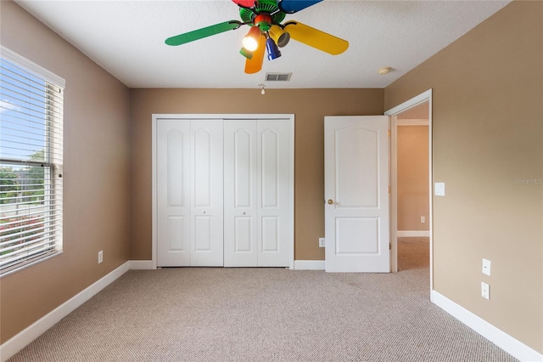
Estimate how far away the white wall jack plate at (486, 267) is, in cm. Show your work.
Edge pixels: (486, 259), (486, 275)
Real span ≈ 12.2 cm
Span in pixels = 275 − 259 = 16 px
Focal length ≈ 230 px
Depth = focal length × real span / span in pixels = 230 × 12.2 / 16 = 175.4 cm
